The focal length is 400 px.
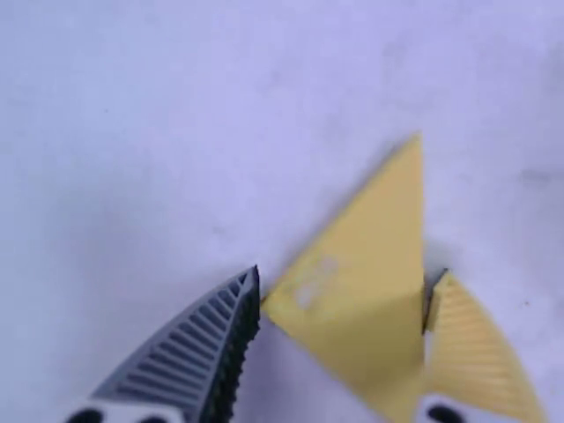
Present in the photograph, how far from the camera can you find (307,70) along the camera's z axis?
0.109 meters

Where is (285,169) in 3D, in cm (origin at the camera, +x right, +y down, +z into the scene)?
(0.1, -1.3, 11.8)

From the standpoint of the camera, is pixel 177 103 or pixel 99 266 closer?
pixel 177 103

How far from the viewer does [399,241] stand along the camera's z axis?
4.45 inches

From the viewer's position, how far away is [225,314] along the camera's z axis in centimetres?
10.3

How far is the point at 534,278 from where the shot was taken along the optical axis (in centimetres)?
11.2

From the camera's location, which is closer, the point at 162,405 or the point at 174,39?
the point at 162,405

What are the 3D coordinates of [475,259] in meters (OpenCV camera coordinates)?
(0.055, 0.013, 0.113)

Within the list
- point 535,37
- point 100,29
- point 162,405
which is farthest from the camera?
point 100,29

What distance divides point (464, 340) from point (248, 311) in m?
0.055

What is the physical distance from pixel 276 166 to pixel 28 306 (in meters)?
0.110

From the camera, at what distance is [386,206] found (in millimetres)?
112

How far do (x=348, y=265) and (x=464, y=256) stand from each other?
3.3 cm

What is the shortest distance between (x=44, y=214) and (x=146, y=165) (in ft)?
0.144

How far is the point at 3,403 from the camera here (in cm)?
16.6

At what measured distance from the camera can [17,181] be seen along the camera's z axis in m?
0.137

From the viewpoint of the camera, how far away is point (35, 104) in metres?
0.128

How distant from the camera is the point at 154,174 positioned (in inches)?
4.97

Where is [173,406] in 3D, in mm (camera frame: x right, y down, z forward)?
(-21, 37, 77)

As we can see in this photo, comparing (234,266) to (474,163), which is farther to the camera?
(234,266)

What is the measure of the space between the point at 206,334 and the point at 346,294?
0.146 ft

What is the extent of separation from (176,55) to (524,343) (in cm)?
13.1

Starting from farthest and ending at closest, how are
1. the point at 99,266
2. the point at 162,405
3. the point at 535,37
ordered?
1. the point at 99,266
2. the point at 535,37
3. the point at 162,405
